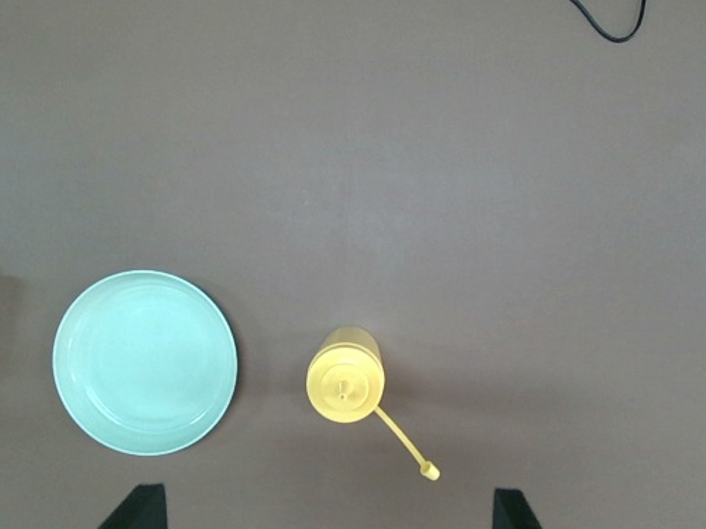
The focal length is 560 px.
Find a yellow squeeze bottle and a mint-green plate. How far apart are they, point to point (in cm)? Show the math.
Yellow squeeze bottle: at (344, 373), depth ≈ 43.9 cm
Mint-green plate: at (145, 351), depth ≈ 60.6 cm
Offset across the image ≈ 22.5 cm
Depth offset = 60.6 - 43.9 = 16.7 cm
Total distance = √(offset across the image² + depth offset²) = √(22.5² + 16.7²) = 28.0 cm
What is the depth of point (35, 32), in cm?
59.9
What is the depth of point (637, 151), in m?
0.59
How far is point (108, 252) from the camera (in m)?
0.61
